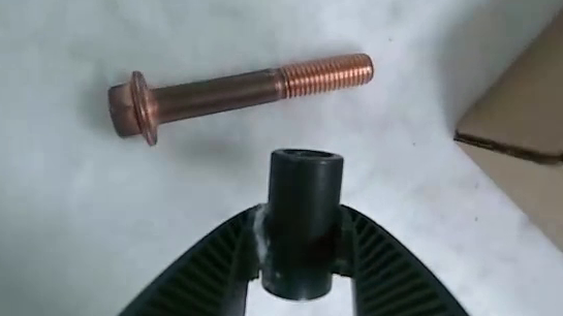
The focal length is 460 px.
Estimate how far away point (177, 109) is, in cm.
13.2
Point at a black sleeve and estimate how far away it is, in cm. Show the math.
Pixel: (306, 176)
Opposite edges: (253, 223), (339, 225)
Size in the image = √((339 − 253)² + (225 − 223)²) = 86 px
Physical size ≈ 2.3 cm
Distance = focal length × physical size ÷ size in the image = 460 × 2.3 ÷ 86 = 12.3 cm
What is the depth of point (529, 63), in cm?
15.5
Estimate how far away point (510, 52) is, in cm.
15.9
